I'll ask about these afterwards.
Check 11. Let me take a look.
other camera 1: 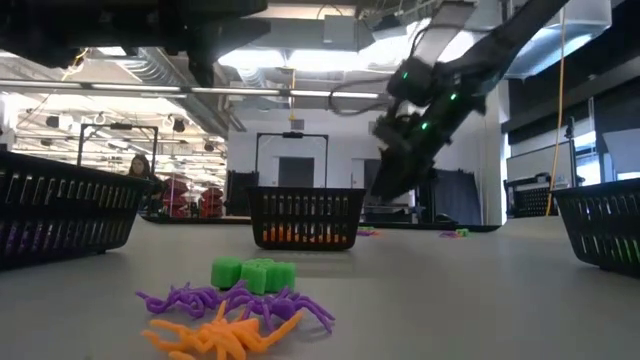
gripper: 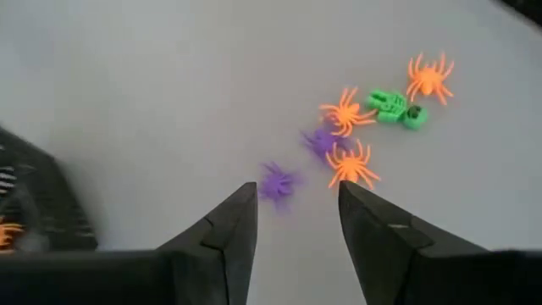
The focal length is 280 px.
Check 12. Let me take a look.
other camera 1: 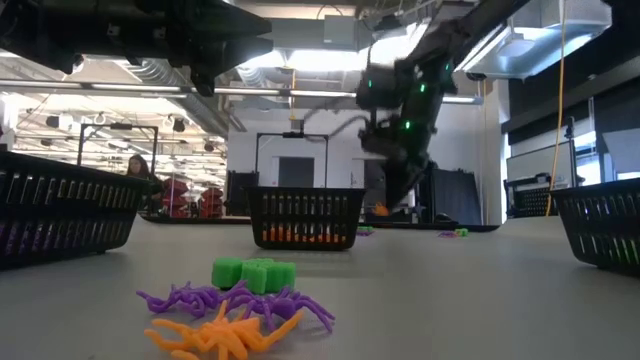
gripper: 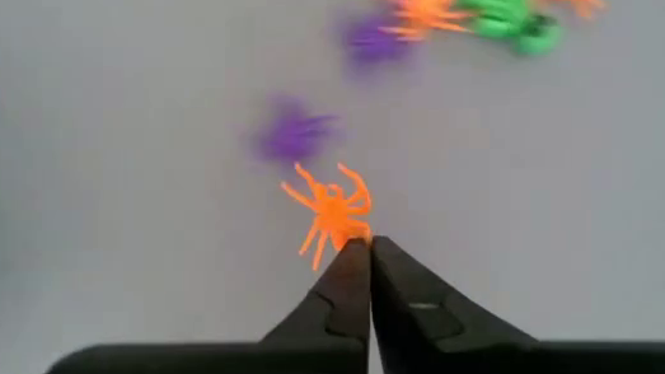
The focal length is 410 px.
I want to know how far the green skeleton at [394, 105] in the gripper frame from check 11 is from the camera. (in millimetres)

162

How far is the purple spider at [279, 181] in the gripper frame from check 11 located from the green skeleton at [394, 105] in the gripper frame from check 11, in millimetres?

82

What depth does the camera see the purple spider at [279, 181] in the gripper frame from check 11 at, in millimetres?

171

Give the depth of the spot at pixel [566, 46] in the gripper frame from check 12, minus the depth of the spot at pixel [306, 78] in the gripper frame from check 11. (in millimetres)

-44

